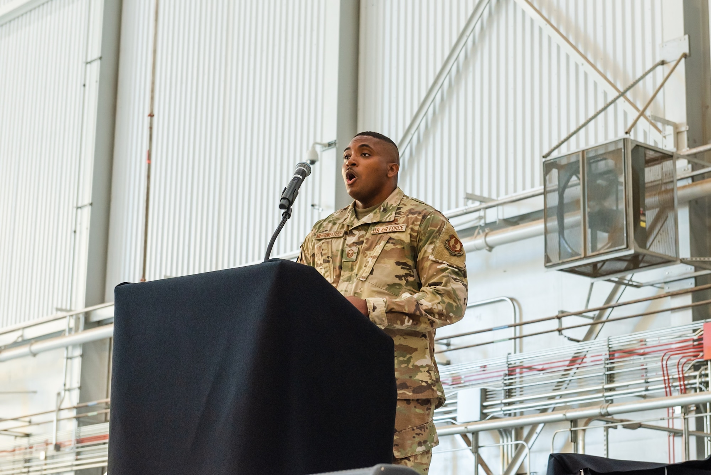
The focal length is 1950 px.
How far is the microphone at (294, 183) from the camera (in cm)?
462.1
